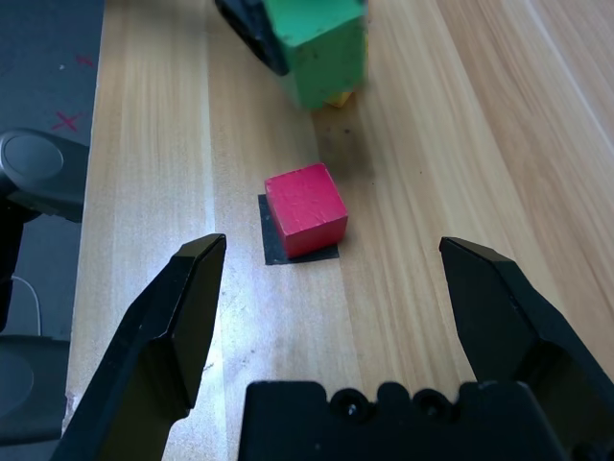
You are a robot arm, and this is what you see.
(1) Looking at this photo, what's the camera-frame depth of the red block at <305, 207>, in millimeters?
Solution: Approximately 224 mm.
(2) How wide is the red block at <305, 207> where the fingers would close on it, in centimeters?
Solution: Approximately 4.2 cm.
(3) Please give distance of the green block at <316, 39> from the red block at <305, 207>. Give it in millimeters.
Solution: Approximately 91 mm.
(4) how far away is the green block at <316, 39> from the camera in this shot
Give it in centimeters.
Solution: Approximately 16.7 cm.
